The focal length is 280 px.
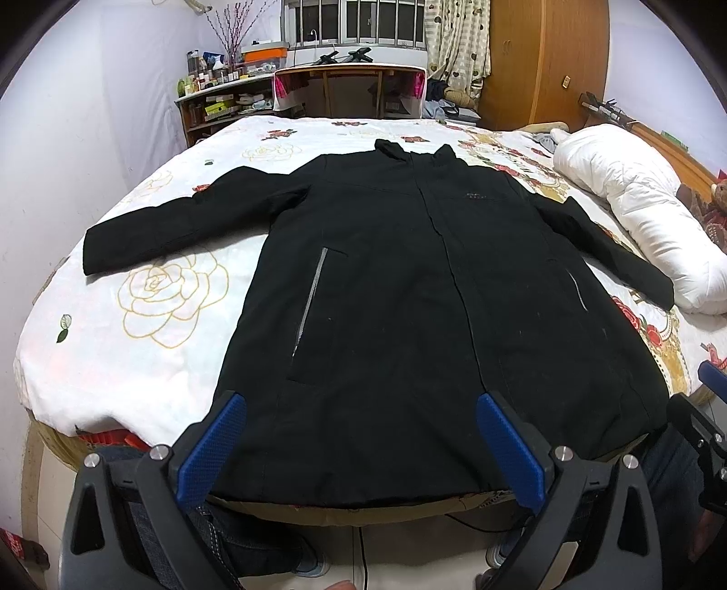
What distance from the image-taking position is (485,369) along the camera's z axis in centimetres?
20.9

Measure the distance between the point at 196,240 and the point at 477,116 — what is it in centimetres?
185.0

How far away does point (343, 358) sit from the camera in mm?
197

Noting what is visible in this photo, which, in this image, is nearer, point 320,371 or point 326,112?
point 320,371

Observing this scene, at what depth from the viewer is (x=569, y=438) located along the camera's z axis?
161 mm

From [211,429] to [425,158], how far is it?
61.0cm

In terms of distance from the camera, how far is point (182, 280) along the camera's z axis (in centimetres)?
32.0

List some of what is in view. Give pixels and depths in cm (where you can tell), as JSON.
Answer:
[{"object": "long black coat", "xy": [409, 294], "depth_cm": 25.3}, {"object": "bed", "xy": [150, 294], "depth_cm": 29.7}, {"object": "desk", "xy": [350, 90], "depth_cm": 148.3}, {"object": "cable", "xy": [362, 544]}, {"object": "rolled white duvet", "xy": [635, 213]}, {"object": "wooden wardrobe", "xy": [545, 59]}]

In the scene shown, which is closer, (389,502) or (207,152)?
(389,502)

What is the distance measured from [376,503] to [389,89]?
2.031 m

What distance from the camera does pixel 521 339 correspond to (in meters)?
0.229

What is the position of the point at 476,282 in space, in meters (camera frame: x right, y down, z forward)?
(0.124, -0.031, 0.277)

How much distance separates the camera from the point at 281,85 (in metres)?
1.019

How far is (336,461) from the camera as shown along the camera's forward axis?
158 millimetres

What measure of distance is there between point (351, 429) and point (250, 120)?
1353 mm

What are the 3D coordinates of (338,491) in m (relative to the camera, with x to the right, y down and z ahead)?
(-0.013, 0.112, 0.148)

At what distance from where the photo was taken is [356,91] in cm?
149.7

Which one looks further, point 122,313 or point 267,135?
point 267,135
